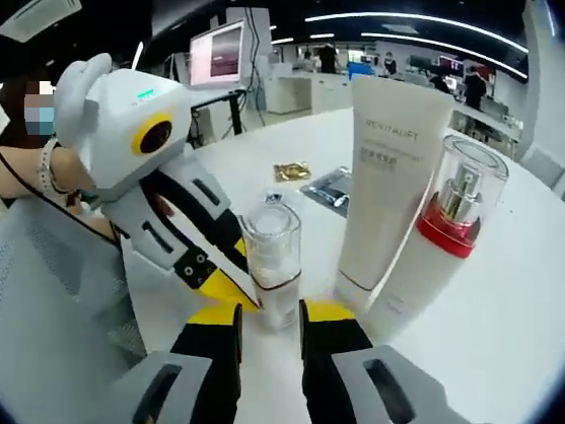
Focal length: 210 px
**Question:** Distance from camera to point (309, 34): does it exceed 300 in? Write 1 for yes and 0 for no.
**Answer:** 0

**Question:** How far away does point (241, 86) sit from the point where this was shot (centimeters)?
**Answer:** 57 cm

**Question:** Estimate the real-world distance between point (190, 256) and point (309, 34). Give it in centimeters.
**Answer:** 567 cm

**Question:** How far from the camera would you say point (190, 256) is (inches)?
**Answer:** 5 in

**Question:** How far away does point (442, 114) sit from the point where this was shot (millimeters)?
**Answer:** 75 mm

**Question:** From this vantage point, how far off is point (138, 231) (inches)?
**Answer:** 5 in

